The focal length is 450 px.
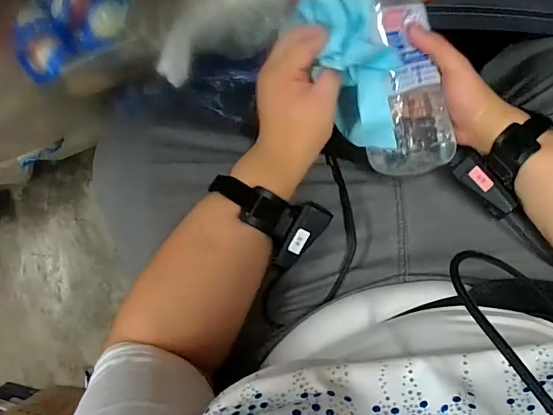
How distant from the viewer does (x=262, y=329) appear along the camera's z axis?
452mm

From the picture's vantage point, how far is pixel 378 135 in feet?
1.31

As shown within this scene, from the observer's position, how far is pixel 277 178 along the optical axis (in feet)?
1.39

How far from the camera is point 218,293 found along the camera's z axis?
16.51 inches

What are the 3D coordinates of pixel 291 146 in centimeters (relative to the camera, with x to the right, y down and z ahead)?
(1.2, -5.5, 41.1)

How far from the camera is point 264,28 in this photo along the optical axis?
20.84 inches

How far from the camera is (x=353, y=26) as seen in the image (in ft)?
1.18

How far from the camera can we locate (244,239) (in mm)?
423

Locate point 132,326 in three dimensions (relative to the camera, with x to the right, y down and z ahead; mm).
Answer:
(-145, 112, 420)

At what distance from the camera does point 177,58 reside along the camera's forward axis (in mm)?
511

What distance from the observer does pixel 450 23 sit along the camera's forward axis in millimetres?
541

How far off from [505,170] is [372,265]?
164mm

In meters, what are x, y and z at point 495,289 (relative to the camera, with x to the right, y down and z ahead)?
(0.196, 0.071, 0.366)
